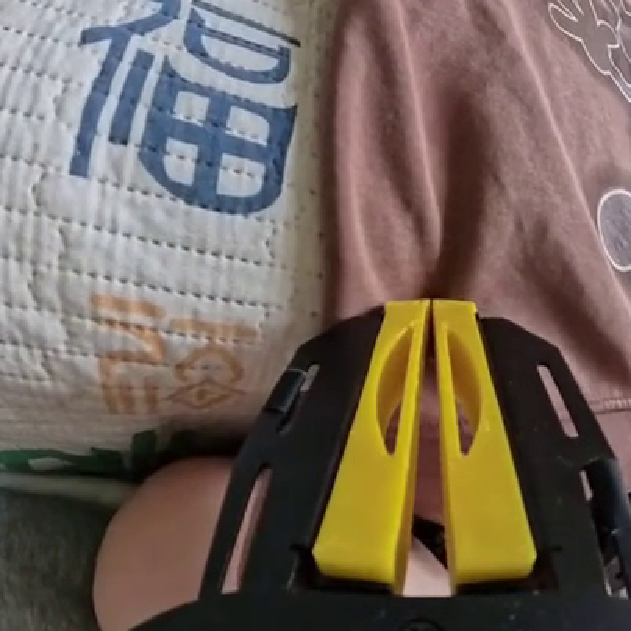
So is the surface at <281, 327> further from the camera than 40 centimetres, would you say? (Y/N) N
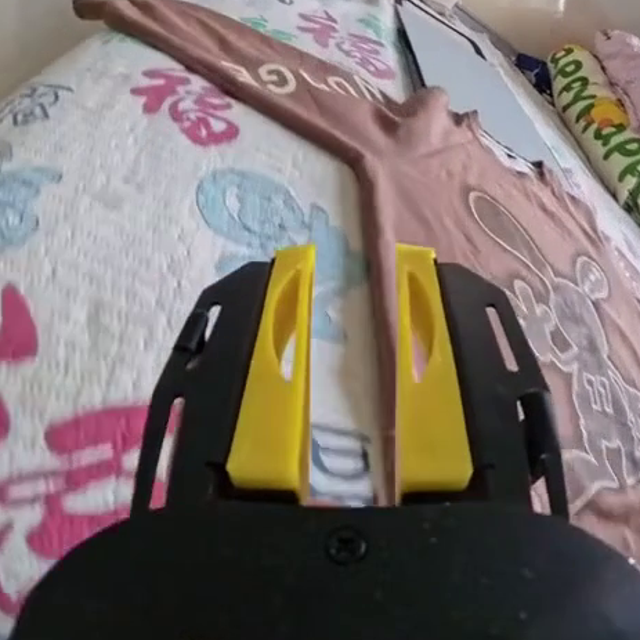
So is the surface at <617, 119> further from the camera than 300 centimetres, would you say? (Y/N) N
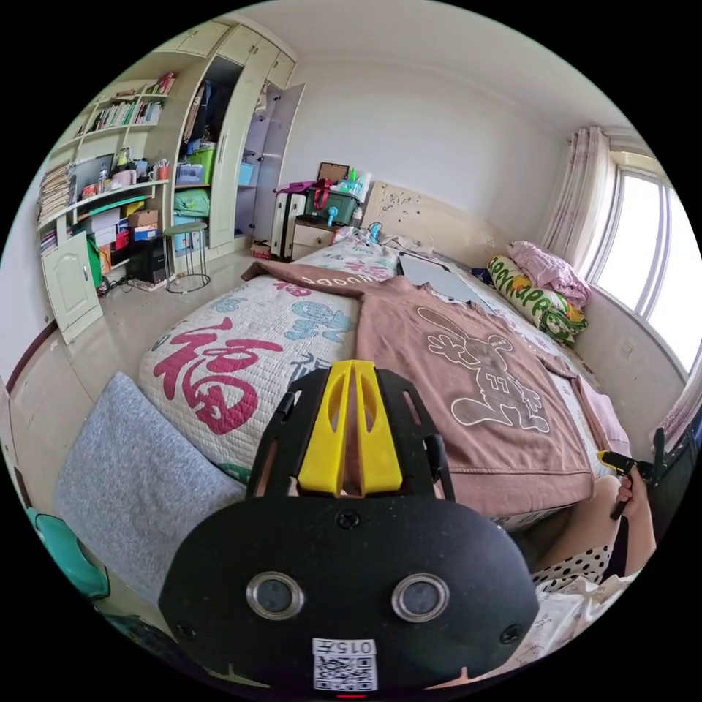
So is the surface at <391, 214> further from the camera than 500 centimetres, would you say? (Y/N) N
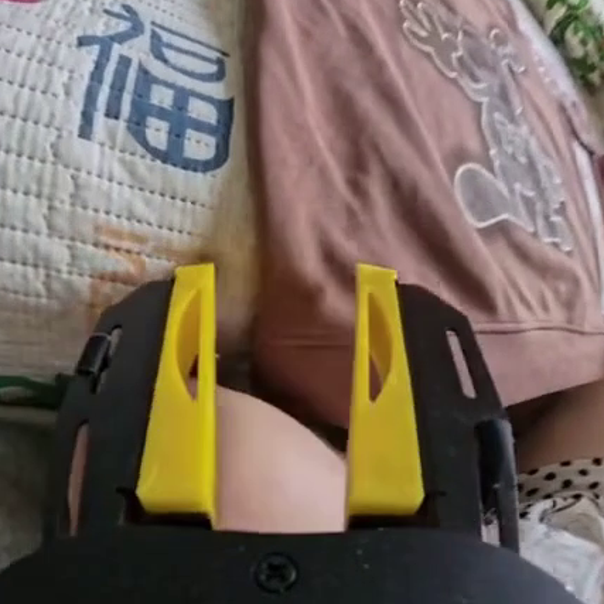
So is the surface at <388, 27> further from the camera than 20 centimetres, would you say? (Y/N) Y
